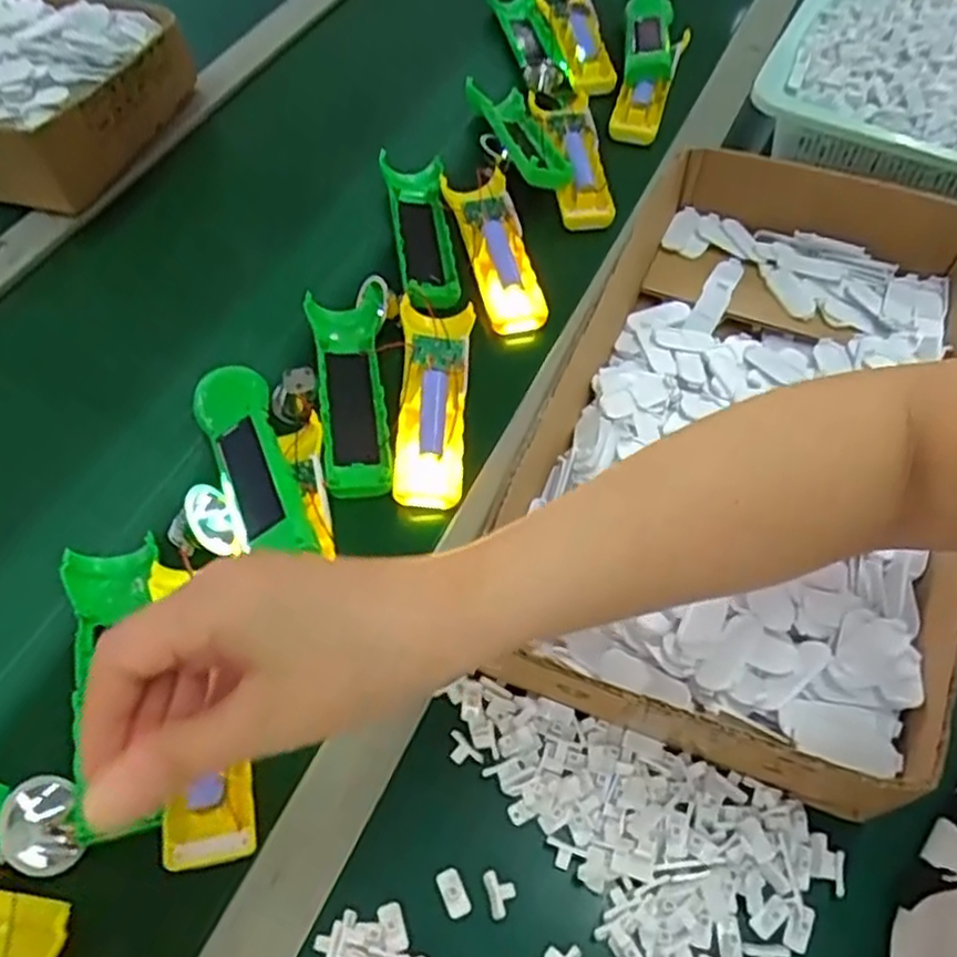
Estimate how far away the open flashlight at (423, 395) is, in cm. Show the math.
Opposite edges: (377, 276), (377, 495)
True size ~ 14.8 cm
Apparent size = 495 - 276 = 219 px
Focal length ~ 800 px
Distance from the camera = focal length * true size / apparent size = 800 * 14.8 / 219 = 54.1 cm
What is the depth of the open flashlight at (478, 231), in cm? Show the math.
Opposite edges: (382, 150), (538, 330)
True size ~ 18.5 cm
Apparent size = sqrt((538 - 382)**2 + (330 - 150)**2) = 238 px
Distance from the camera = focal length * true size / apparent size = 800 * 18.5 / 238 = 62.2 cm
